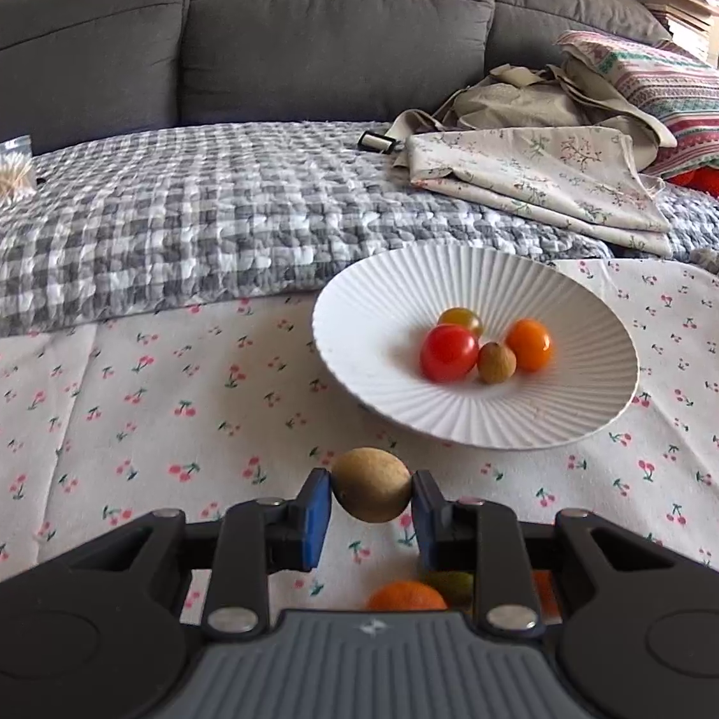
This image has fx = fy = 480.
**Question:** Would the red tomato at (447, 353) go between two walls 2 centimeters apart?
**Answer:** no

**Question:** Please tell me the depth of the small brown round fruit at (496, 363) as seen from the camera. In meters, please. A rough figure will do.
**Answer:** about 0.30 meters

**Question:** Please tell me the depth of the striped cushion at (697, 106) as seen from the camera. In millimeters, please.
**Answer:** about 512 millimeters

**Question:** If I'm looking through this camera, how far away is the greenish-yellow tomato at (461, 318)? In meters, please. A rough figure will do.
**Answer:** about 0.32 meters

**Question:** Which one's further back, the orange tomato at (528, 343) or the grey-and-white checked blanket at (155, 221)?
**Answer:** the grey-and-white checked blanket

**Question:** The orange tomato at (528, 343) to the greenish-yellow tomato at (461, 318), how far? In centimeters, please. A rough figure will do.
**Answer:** about 5 centimeters

